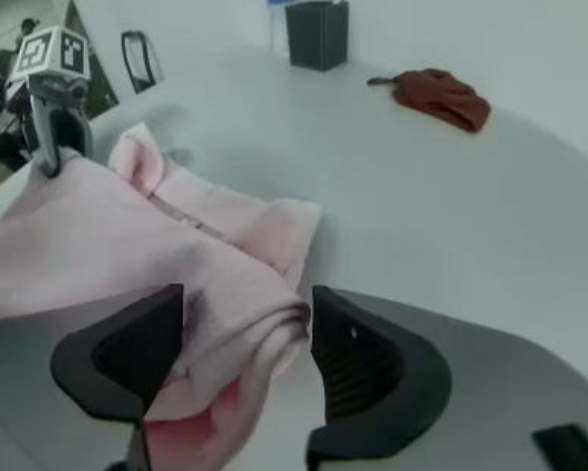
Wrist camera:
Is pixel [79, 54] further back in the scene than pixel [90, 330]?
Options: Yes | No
Yes
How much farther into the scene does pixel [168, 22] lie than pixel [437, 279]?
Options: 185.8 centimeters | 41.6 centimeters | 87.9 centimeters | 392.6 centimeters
41.6 centimeters
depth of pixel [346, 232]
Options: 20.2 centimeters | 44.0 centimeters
20.2 centimeters
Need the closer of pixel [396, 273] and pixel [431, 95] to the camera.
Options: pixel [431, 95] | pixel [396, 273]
pixel [396, 273]
